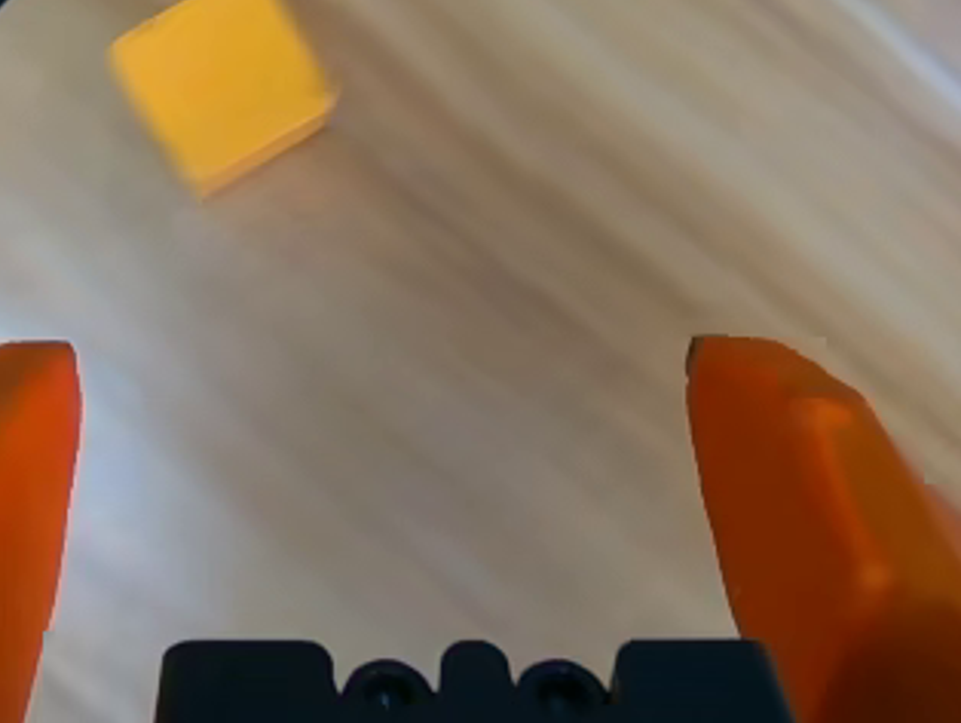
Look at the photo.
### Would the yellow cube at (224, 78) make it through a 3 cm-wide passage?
No

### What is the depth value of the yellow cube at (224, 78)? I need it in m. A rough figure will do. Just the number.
0.28

